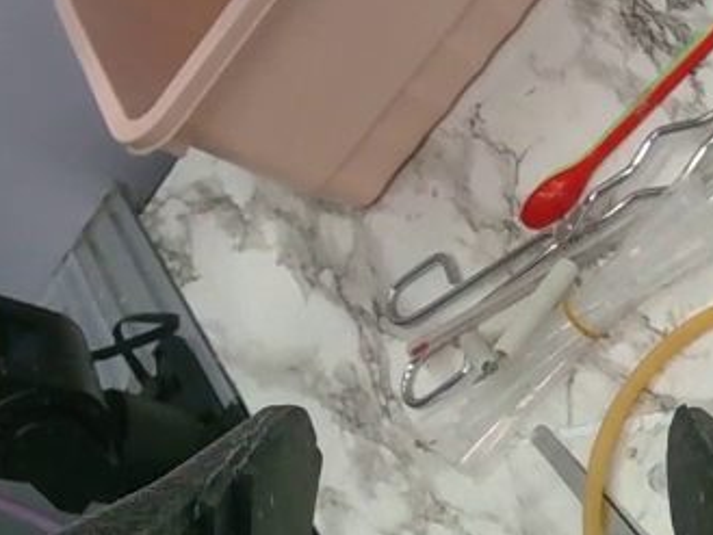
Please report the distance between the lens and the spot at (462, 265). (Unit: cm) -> It's about 47.6cm away.
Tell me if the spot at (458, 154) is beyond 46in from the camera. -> no
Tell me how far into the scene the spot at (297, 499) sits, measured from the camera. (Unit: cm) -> 13.9cm or so.
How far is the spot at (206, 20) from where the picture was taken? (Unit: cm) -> The spot at (206, 20) sits about 62.1cm away.
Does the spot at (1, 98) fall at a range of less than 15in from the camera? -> no
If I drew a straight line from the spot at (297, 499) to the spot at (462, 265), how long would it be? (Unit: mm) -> Best guess: 344mm.
